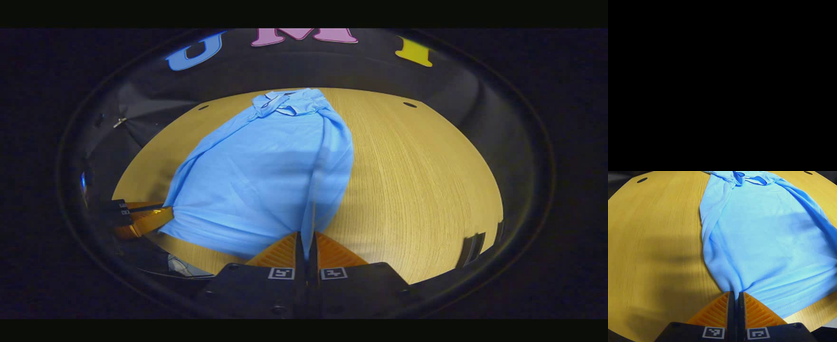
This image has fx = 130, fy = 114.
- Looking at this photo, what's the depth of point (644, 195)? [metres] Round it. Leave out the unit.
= 0.29
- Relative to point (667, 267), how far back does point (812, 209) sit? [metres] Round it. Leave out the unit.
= 0.04
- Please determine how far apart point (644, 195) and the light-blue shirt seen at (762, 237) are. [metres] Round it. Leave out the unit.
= 0.36
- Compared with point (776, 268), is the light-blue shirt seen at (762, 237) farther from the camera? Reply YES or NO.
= YES.
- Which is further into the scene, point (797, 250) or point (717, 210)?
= point (717, 210)
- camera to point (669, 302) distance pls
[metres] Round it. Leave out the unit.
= 0.14
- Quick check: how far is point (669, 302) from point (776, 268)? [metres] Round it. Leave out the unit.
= 0.15
